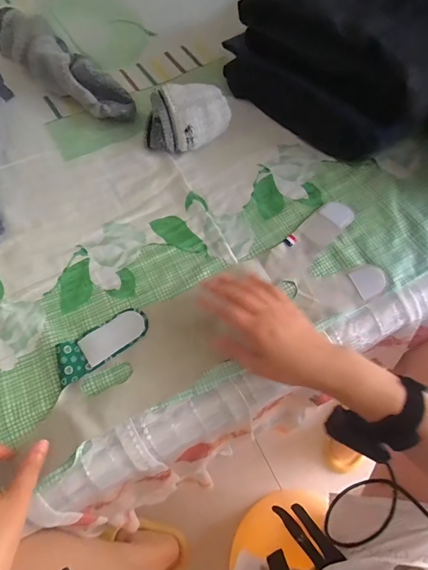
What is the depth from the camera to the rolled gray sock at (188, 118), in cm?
53.6
